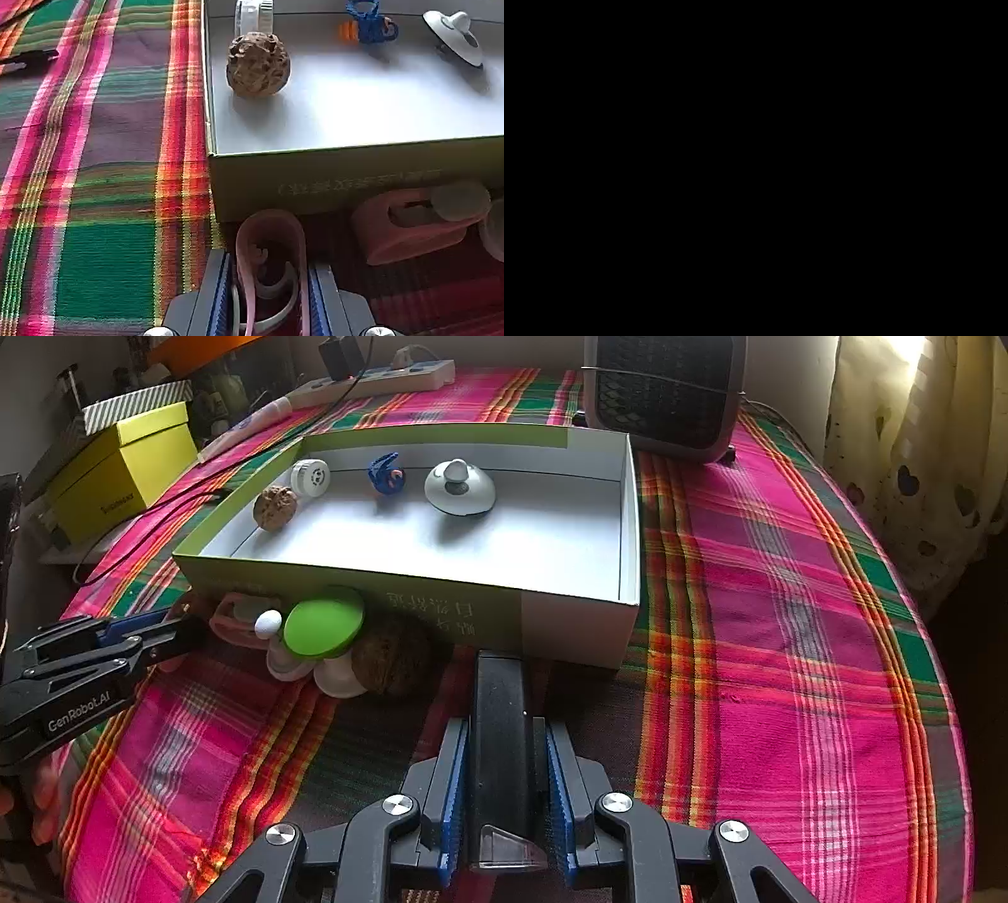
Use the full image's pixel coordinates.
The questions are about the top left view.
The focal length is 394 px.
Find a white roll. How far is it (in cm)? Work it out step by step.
Pixel: (252, 13)
Opposite edges: (234, 17), (273, 17)
Apparent size = 273 - 234 = 39 px
Real size ≈ 1.9 cm
Depth = focal length * real size / apparent size = 394 * 1.9 / 39 = 19.2 cm
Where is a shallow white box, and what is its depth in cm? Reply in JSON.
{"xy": [426, 152], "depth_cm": 12.1}
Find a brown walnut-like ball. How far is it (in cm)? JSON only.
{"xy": [258, 64], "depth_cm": 16.2}
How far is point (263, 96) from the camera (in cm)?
18.0
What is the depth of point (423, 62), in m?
0.208
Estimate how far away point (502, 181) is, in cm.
14.2
